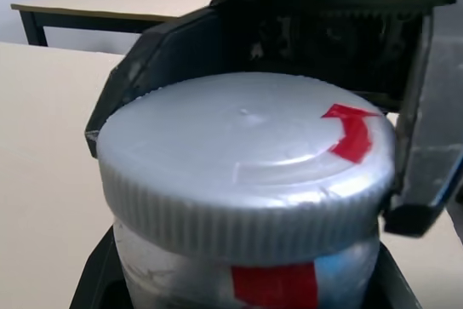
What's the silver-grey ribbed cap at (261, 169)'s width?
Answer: ~2.2 inches
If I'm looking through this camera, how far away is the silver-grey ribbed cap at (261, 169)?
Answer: ~2.3 inches
